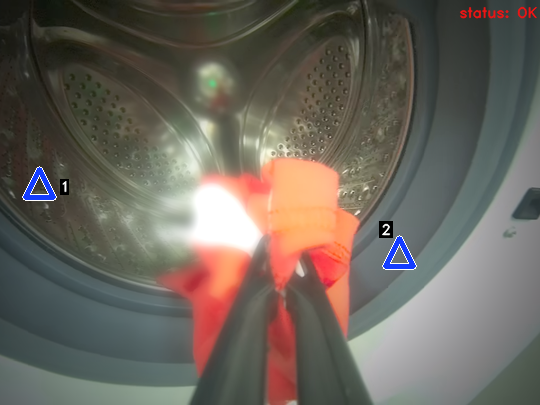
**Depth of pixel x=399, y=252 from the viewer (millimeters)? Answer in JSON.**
{"value_mm": 189}

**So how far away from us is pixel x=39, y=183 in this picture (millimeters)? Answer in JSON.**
{"value_mm": 376}

